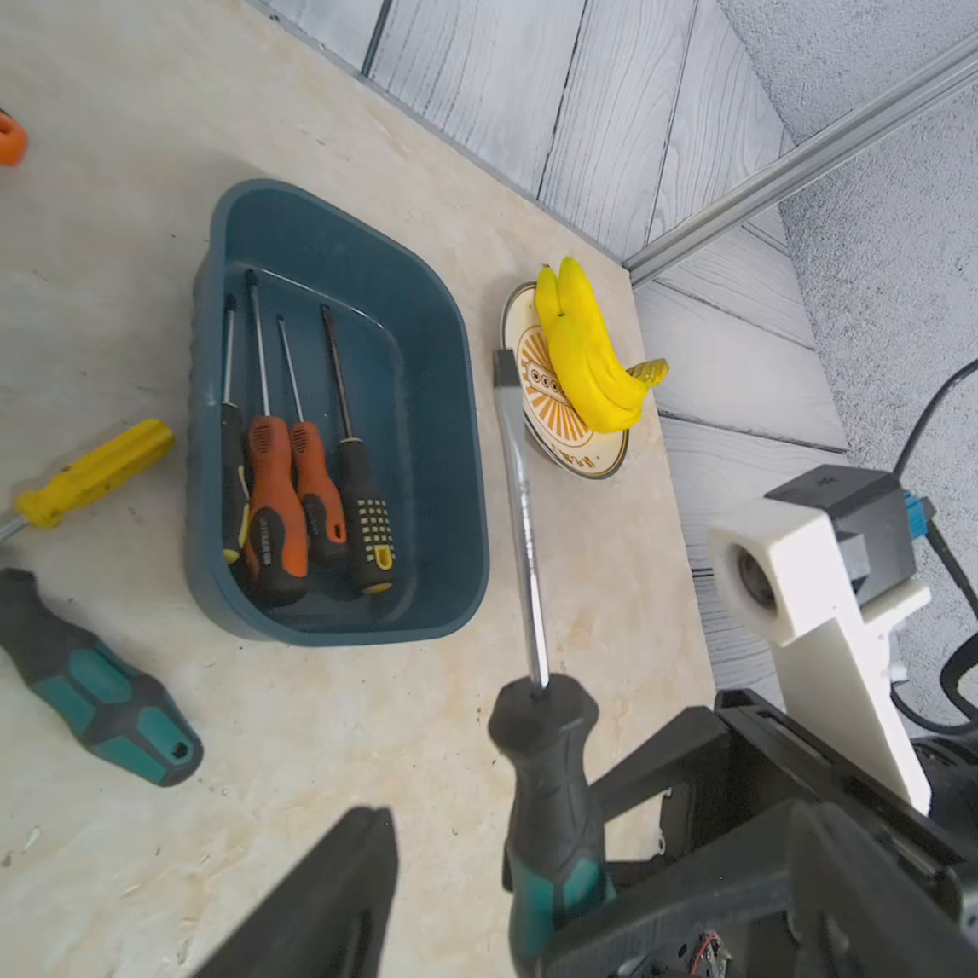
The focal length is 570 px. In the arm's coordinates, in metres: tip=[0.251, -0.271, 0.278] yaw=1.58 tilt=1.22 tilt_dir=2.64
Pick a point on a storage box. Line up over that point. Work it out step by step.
Storage box: pixel (200, 379)
Spot straight below the gripper: (65, 820)
Offset right in the image ≈ -0.019 m, ignoring height (the point only appears right of the landing spot because of the viewpoint)
Offset up in the image ≈ 0.176 m
Image right, in the arm's axes = (cos(yaw), sin(yaw)) = (cos(1.58), sin(1.58)) = (-0.009, 1.000)
Image up, in the arm's axes = (-sin(yaw), cos(yaw)) = (-1.000, -0.009)
Move = offset right · image right + offset up · image up = -0.019 · (-0.009, 1.000) + 0.176 · (-1.000, -0.009) = (-0.176, -0.021) m
New position = tip + move = (0.251, -0.271) + (-0.176, -0.021) = (0.075, -0.292) m
Length of the move = √((-0.176)² + (-0.021)²) = 0.177 m
Lined up already (within 0.02 m)? 0.177 ≥ 0.02, so no
